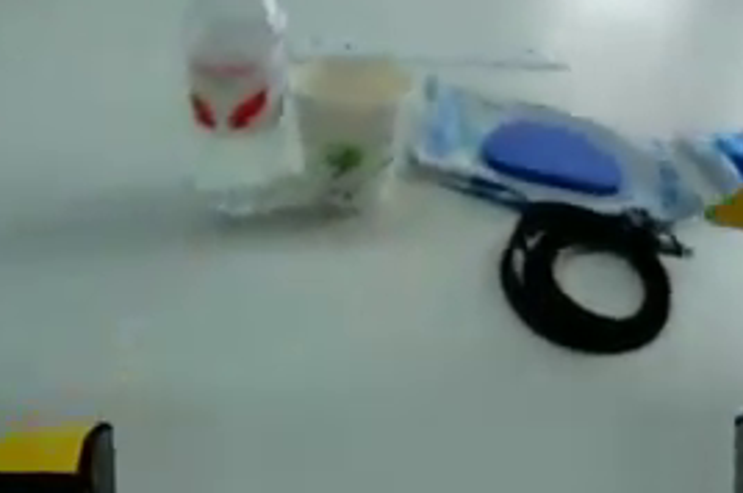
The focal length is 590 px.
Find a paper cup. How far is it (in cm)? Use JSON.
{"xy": [353, 103], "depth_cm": 31.6}
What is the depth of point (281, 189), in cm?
35.2
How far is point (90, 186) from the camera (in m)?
0.354
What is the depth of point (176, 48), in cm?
53.2
